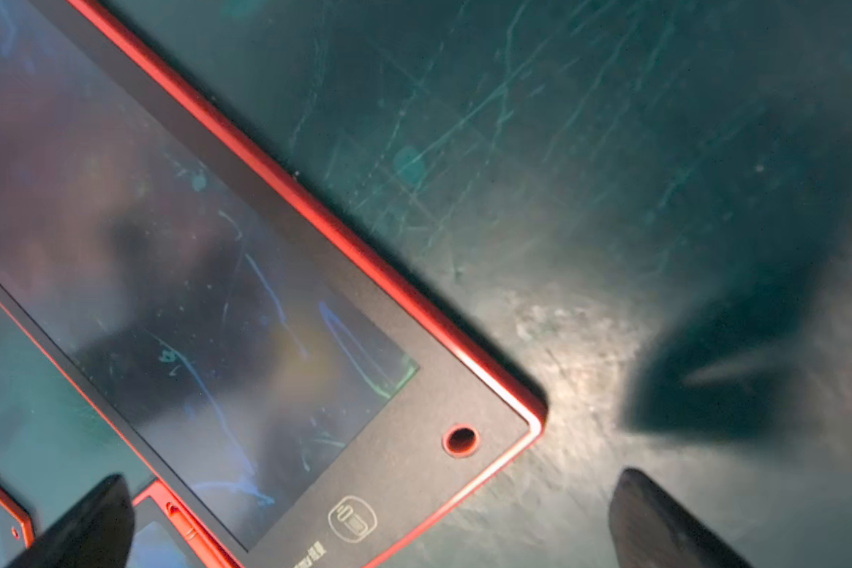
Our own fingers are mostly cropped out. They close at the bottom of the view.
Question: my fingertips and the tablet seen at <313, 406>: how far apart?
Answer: 0.054 meters away.

